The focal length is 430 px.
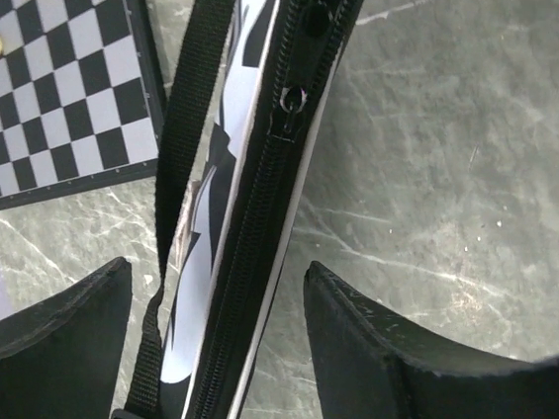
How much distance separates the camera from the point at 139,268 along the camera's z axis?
43.2 centimetres

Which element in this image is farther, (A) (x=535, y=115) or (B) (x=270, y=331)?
(B) (x=270, y=331)

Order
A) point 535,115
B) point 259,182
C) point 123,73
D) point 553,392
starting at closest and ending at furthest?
point 553,392 < point 259,182 < point 535,115 < point 123,73

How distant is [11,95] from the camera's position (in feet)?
1.427

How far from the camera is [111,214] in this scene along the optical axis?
1.426 feet

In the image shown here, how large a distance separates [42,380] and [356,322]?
0.064 meters

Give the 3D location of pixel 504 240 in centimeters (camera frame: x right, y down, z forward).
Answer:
(14.5, 2.1, 29.2)

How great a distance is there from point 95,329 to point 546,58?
0.285 m

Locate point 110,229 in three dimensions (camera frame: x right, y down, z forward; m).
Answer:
(-0.181, 0.022, 0.440)

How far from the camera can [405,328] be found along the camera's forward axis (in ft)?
0.299

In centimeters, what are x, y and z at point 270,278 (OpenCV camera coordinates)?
(-0.3, 2.0, 12.4)

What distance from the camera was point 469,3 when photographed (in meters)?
0.276

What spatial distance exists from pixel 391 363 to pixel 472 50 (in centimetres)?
26.3

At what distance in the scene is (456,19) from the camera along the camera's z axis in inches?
11.01

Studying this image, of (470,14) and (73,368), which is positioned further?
(470,14)

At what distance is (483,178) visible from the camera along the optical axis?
290 mm

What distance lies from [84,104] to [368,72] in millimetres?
263

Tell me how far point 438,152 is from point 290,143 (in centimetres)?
21.1

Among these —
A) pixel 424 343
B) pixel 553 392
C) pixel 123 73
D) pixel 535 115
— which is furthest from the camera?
pixel 123 73

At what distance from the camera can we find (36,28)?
40.2 centimetres

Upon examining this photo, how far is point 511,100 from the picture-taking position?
0.277 metres

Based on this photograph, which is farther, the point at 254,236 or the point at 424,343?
the point at 254,236

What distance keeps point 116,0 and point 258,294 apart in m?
0.338
